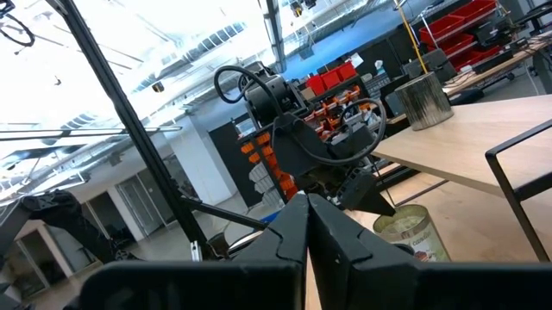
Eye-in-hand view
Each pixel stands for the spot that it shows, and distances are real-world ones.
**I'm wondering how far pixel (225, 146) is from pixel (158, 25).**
Somewhere around 2.006 m.

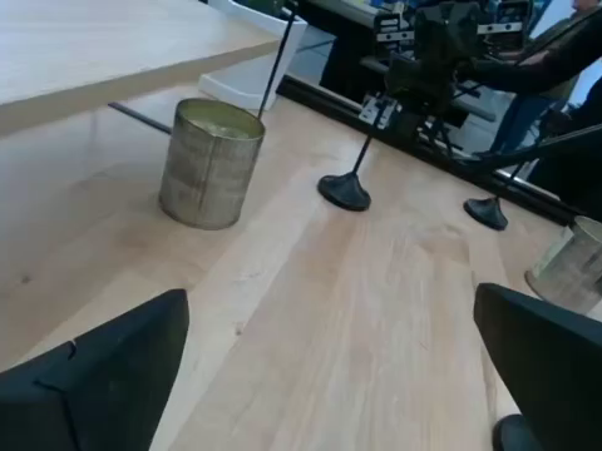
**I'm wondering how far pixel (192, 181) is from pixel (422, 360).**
Somewhere around 0.232 m.

